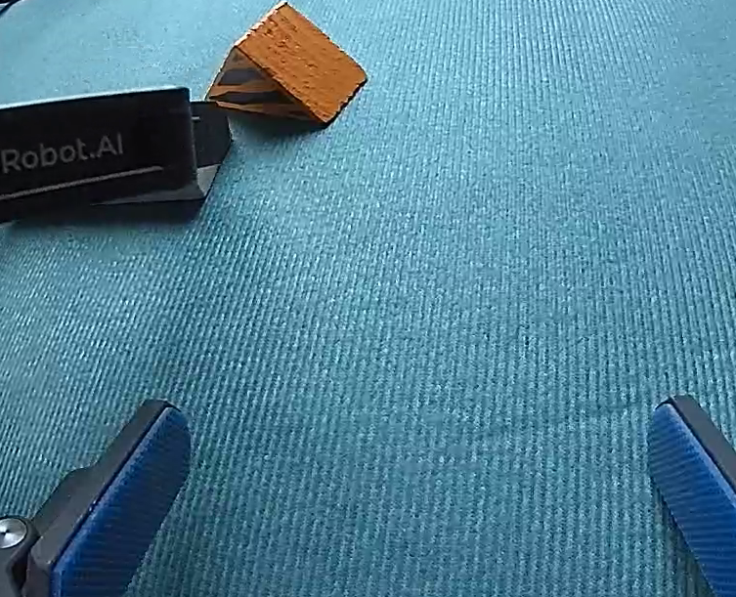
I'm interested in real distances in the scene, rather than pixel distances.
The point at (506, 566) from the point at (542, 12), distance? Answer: 197mm
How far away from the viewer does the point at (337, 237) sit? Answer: 163mm
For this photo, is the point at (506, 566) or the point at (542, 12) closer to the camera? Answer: The point at (506, 566)
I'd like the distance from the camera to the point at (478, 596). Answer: 105mm
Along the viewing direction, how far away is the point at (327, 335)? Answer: 147mm
